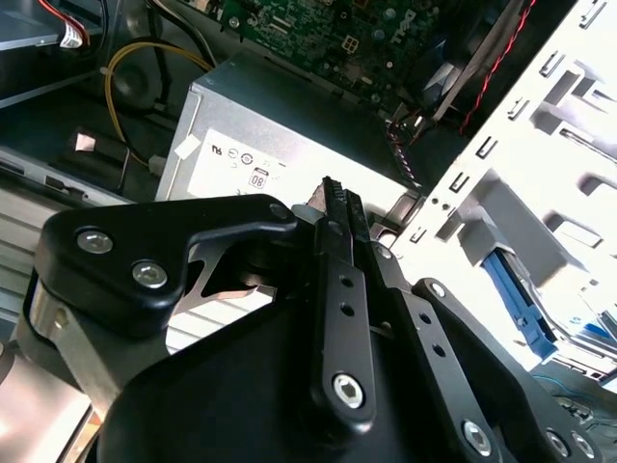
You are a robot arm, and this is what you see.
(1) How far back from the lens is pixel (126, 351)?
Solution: 69 mm
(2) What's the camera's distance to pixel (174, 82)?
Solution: 336 mm
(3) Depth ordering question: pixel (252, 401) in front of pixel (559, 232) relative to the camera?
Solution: yes
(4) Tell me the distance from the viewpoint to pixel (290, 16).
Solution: 297 mm
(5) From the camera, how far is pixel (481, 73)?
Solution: 183 mm
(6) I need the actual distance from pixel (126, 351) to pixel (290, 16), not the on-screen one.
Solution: 297 mm
